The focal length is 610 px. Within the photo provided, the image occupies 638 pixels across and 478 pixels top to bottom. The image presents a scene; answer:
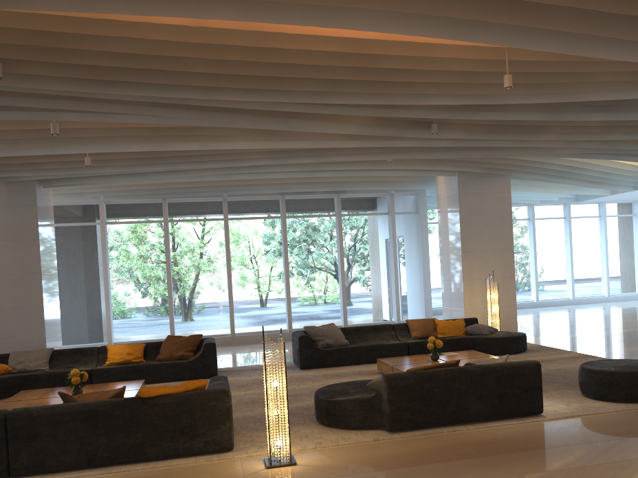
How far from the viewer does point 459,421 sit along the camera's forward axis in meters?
5.87

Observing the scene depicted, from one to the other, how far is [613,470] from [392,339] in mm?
6447

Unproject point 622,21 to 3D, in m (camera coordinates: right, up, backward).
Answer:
(2.75, 1.97, -5.56)

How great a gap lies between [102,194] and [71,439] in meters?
9.61

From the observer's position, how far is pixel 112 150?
901 cm

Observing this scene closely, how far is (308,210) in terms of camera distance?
598 inches

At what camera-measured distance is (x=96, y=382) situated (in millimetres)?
9342

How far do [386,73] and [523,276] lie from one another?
50.0 feet

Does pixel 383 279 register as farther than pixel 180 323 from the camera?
Yes

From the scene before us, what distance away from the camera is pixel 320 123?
814 cm

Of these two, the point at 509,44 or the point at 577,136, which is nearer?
the point at 509,44

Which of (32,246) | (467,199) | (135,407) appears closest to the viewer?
(135,407)

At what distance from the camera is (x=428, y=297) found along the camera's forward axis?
1540 centimetres

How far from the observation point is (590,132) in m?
9.69

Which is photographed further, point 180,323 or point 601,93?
point 180,323

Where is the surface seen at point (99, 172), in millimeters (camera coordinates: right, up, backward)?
(-3698, 1119, -10583)

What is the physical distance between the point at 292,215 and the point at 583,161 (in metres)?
6.96

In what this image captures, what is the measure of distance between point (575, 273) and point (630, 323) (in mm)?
6955

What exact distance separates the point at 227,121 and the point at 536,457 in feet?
16.7

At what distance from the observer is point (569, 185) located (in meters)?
17.5

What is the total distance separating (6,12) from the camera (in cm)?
543

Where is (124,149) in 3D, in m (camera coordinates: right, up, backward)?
(-2.80, 1.28, -9.03)

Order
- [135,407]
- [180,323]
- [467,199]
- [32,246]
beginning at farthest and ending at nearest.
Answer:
[180,323], [467,199], [32,246], [135,407]
